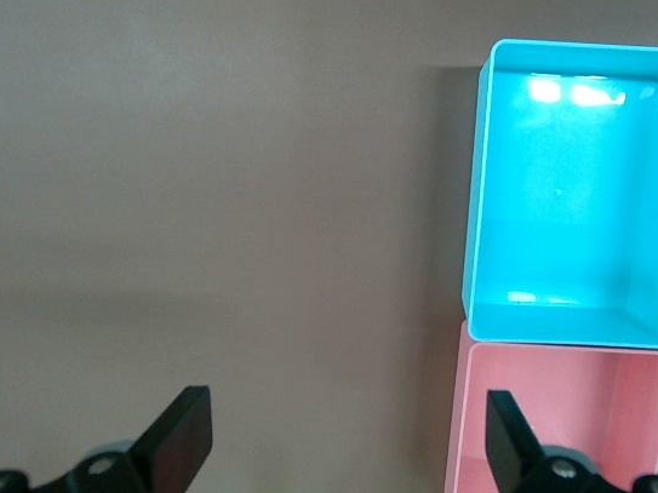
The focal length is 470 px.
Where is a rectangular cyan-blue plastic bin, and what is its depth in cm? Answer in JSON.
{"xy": [594, 133], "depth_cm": 57.8}
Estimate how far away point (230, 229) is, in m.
0.599
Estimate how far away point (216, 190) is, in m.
0.591
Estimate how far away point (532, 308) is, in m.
0.606
